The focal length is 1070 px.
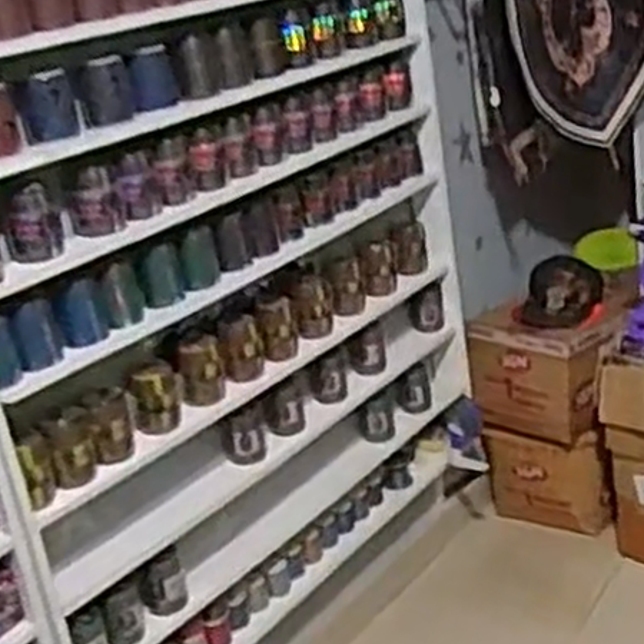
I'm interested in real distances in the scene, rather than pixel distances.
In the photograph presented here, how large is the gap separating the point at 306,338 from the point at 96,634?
69.7cm

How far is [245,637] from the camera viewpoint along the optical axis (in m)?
2.188

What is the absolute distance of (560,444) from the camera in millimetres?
2644

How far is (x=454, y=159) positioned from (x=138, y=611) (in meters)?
1.373

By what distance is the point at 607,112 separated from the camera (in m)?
2.613

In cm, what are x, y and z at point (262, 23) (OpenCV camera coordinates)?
(-11.0, -56.1, 201.7)

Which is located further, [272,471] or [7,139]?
[272,471]

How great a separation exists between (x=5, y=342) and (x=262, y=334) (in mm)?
564

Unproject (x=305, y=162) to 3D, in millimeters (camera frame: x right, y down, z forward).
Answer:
(-31, -318, 2140)

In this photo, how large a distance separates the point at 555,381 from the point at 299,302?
0.751 m

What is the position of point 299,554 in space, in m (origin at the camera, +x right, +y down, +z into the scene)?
(-0.043, 0.487, 2.291)

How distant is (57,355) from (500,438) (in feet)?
4.562

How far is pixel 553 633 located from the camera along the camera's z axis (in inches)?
93.17

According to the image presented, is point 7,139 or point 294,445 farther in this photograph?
point 294,445

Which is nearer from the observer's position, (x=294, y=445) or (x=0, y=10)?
(x=0, y=10)

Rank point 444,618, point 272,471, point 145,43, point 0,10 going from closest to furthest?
point 0,10 → point 145,43 → point 272,471 → point 444,618

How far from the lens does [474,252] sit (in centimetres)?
280.1

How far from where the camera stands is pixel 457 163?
8.938ft

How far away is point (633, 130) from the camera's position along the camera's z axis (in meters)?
2.754

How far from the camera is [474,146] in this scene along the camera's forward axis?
2736mm

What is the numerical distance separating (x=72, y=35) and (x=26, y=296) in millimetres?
417

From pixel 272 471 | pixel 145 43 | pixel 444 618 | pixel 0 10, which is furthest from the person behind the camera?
pixel 444 618

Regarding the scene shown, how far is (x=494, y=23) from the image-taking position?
2.395m
